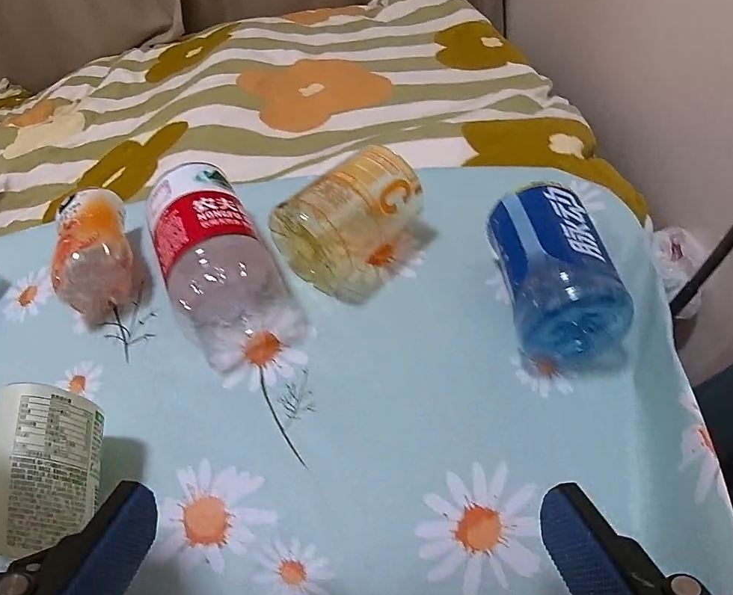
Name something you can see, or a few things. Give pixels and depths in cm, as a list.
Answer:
- striped flowered blanket (314, 73): 87.0 cm
- cloth (381, 417): 23.3 cm

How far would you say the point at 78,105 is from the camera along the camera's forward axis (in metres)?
0.970

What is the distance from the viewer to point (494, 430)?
8.83 inches

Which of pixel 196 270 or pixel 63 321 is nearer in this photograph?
pixel 196 270

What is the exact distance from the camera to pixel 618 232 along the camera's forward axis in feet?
0.924

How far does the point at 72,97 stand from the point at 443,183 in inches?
47.05

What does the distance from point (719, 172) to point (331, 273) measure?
646mm

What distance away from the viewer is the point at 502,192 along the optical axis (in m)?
0.341

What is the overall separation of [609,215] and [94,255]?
0.350 metres

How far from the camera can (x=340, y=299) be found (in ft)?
0.926

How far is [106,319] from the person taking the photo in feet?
0.944

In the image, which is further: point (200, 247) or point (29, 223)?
point (29, 223)

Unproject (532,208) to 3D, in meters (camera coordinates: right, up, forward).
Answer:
(0.091, 0.050, 0.238)

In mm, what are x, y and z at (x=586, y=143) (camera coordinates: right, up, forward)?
(275, 201, 510)

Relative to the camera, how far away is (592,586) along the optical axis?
75 millimetres

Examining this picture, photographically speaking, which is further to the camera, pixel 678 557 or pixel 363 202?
pixel 363 202

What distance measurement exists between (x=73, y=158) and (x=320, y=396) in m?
0.917

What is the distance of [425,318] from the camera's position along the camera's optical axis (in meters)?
0.270
